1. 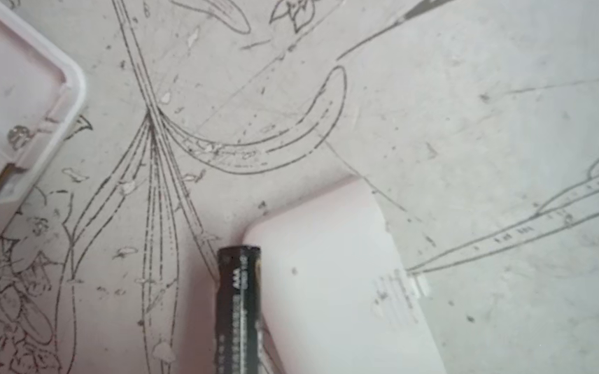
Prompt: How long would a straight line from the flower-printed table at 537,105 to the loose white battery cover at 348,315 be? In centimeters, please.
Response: 7 cm

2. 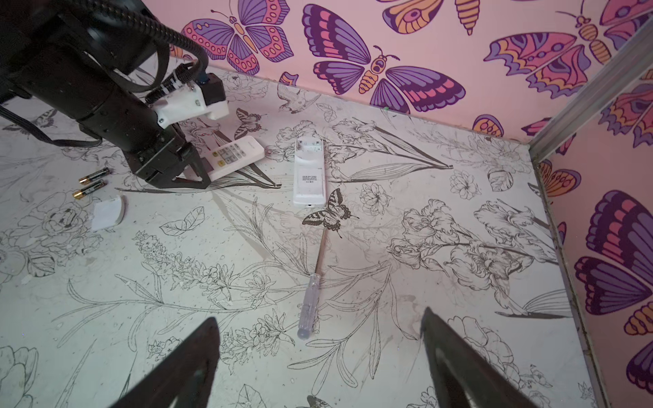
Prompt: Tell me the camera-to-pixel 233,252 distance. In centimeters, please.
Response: 34 cm

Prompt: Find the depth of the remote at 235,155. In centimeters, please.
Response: 40 cm

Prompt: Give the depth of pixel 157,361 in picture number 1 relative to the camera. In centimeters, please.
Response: 12 cm

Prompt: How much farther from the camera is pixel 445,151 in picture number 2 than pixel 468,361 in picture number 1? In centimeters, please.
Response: 34 cm

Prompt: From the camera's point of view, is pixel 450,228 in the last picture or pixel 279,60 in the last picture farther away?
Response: Pixel 279,60 in the last picture

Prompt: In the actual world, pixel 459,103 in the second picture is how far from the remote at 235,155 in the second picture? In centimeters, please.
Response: 49 cm

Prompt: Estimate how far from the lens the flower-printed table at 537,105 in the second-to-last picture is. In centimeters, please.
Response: 13 cm

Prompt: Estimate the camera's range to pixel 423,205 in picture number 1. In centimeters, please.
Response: 13 cm

